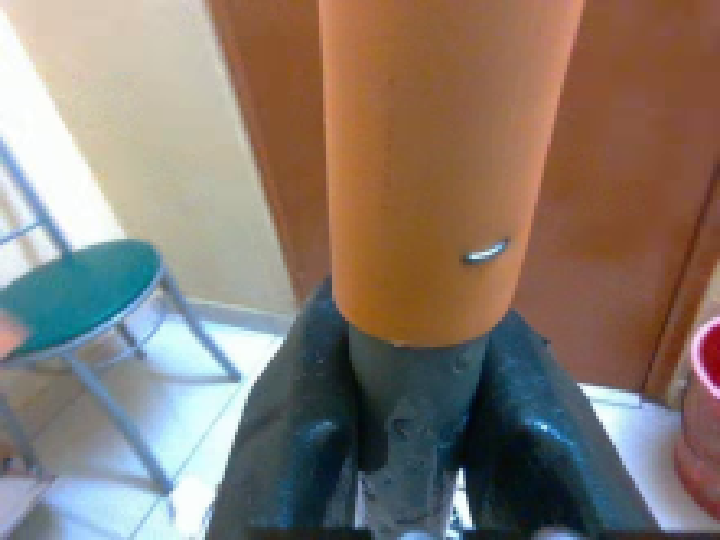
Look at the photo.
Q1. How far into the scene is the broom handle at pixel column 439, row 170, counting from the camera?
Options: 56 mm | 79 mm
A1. 56 mm

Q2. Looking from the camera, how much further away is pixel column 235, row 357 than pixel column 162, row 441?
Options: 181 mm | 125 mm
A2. 181 mm

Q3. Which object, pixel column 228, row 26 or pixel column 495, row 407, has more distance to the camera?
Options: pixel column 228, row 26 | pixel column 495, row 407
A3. pixel column 228, row 26

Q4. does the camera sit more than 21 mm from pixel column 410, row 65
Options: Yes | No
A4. Yes

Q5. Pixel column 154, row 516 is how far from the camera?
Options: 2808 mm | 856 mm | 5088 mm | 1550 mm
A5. 856 mm

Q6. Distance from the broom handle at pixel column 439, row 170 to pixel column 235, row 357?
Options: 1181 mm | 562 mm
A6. 1181 mm

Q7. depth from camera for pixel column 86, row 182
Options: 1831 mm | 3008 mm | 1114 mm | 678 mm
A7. 1114 mm

